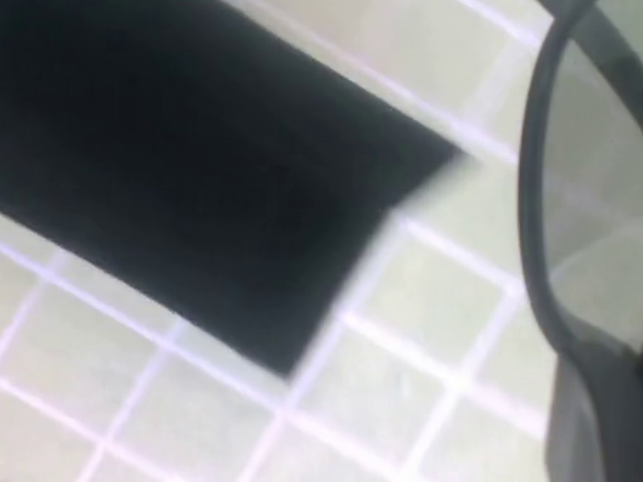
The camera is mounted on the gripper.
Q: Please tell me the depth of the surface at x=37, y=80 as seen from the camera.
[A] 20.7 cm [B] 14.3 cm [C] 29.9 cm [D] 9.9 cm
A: C
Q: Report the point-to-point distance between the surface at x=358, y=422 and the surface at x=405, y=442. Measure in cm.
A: 1.7 cm
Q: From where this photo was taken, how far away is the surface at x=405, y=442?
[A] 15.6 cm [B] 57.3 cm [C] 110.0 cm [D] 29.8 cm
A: D
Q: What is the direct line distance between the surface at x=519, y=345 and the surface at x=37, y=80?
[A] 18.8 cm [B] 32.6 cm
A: A
